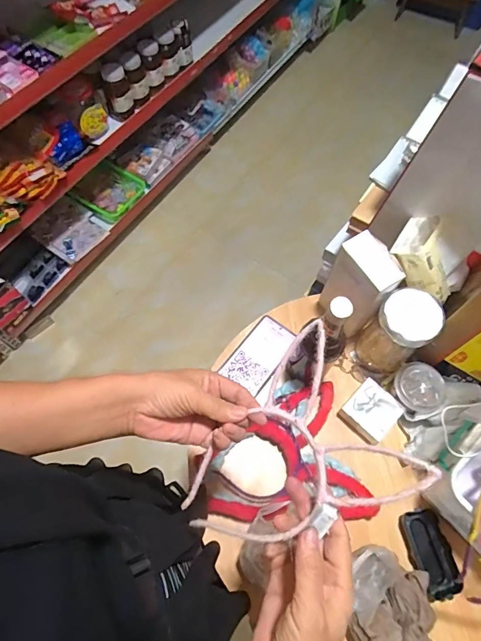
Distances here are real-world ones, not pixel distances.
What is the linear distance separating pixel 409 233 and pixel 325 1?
2.171 m

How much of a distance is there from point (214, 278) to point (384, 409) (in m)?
0.997

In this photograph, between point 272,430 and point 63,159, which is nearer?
point 272,430

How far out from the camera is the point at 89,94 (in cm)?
118.8

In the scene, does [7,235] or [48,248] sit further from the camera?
[48,248]

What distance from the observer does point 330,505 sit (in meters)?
0.336

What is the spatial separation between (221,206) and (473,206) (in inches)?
47.99

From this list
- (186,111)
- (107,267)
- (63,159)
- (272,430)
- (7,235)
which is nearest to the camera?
(272,430)

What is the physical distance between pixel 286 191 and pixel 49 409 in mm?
1522

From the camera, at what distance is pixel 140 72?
51.11 inches

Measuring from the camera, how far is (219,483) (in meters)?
0.599

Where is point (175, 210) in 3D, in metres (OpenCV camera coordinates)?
(-0.264, -0.446, 1.621)

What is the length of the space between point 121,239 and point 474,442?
1361 millimetres

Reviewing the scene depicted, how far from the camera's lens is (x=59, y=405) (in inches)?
14.27

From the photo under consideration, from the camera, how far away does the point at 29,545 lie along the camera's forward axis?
21.2cm

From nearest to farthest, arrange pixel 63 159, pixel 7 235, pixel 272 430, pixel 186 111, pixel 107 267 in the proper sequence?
pixel 272 430 < pixel 7 235 < pixel 63 159 < pixel 107 267 < pixel 186 111

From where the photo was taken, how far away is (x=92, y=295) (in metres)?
1.479

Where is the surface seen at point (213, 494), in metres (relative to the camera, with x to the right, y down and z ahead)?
(-0.039, 0.252, 0.577)

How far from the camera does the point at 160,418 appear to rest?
0.372 meters

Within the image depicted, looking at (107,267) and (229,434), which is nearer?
(229,434)

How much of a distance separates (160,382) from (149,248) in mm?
1261

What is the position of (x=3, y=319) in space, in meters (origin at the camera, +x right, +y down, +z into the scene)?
(-0.719, -0.002, 1.216)

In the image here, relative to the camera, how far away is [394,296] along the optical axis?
58.6cm
